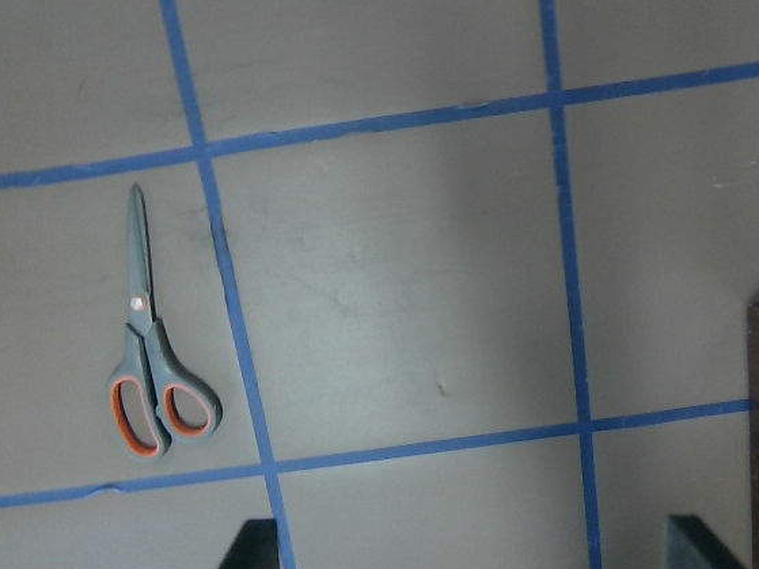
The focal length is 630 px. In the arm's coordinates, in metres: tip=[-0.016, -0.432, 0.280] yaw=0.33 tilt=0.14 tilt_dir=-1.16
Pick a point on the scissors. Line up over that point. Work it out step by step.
Scissors: at (150, 371)
Going straight down, the gripper lands at: (430, 286)
Gap right in the picture ~ -0.205 m
Gap up in the picture ~ -0.060 m
Picture right, in the arm's axes = (cos(yaw), sin(yaw)) = (cos(0.33), sin(0.33)) = (0.946, 0.324)
Picture up, in the arm's axes = (-sin(yaw), cos(yaw)) = (-0.324, 0.946)
Move = gap right * picture right + gap up * picture up = -0.205 * (0.946, 0.324) + (-0.060) * (-0.324, 0.946) = (-0.174, -0.123) m
New position = tip + move = (-0.016, -0.432) + (-0.174, -0.123) = (-0.190, -0.555) m
Distance to move = sqrt((-0.174)**2 + (-0.123)**2) = 0.213 m
Lined up already (within 0.02 m)? 0.213 >= 0.02, so no
